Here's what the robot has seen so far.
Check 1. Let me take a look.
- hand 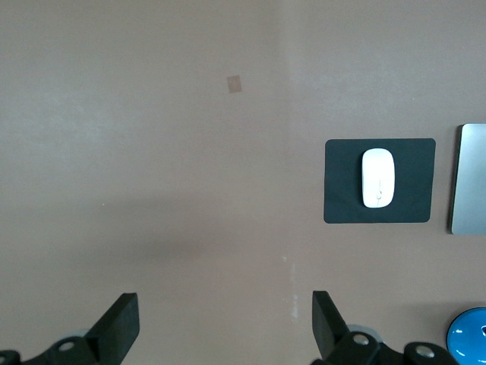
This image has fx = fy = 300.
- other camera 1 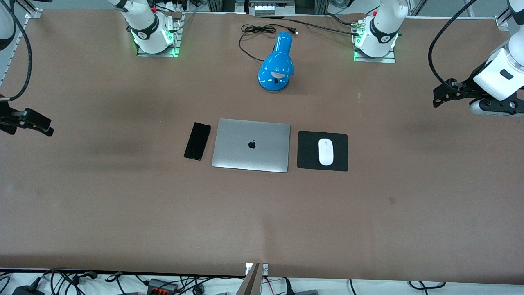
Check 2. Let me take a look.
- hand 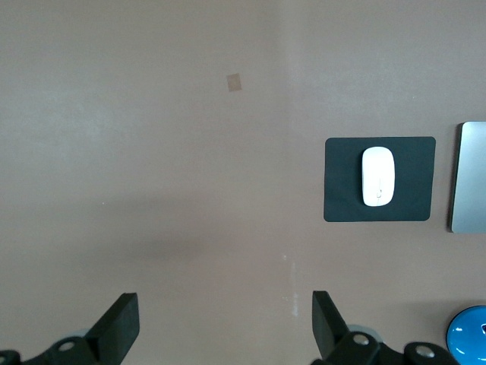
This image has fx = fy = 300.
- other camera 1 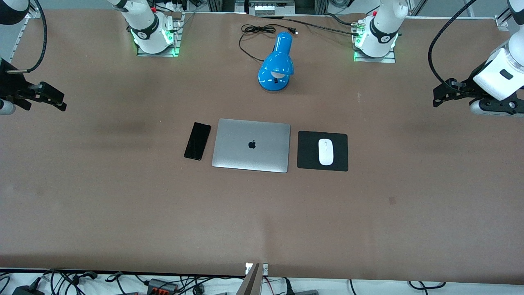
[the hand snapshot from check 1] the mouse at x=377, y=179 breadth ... 0.060 m
